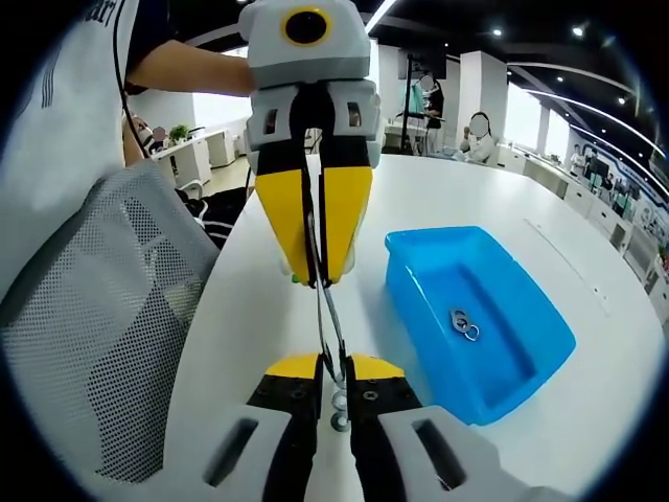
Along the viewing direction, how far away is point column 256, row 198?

About 38.9 cm.

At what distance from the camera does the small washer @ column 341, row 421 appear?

Somewhere near 11.4 cm.

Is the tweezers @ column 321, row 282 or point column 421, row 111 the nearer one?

It looks like the tweezers @ column 321, row 282 is nearer.

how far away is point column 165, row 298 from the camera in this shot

18.3 cm, roughly.

